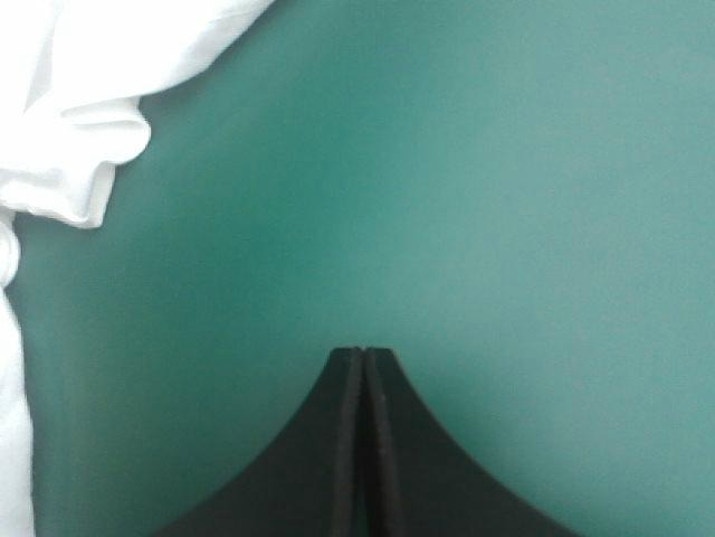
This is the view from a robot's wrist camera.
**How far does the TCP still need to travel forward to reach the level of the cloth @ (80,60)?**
0.072 m.

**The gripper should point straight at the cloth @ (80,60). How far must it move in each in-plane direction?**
Left by 0.084 m and up by 0.065 m.

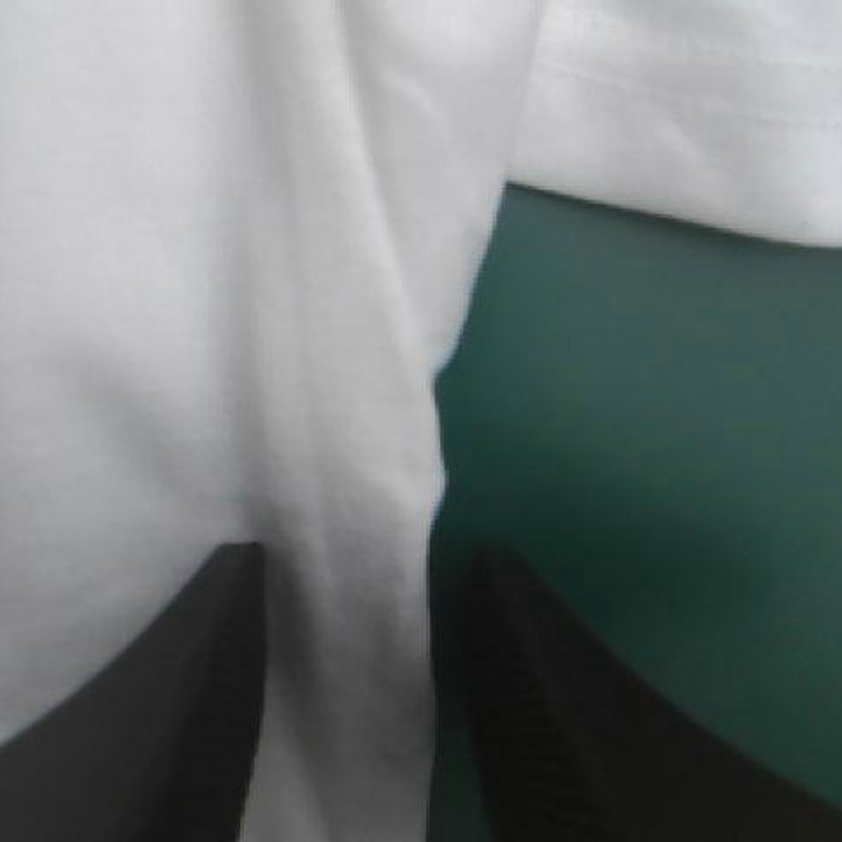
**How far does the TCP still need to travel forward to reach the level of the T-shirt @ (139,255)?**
0.016 m.

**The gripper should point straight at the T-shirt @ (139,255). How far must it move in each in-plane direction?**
Left by 0.032 m and up by 0.047 m.

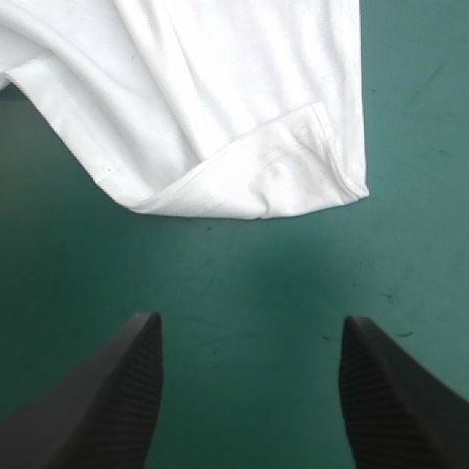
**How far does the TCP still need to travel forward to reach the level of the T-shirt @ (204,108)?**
0.190 m.

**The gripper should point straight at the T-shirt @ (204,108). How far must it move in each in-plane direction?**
Left by 0.026 m and up by 0.031 m.

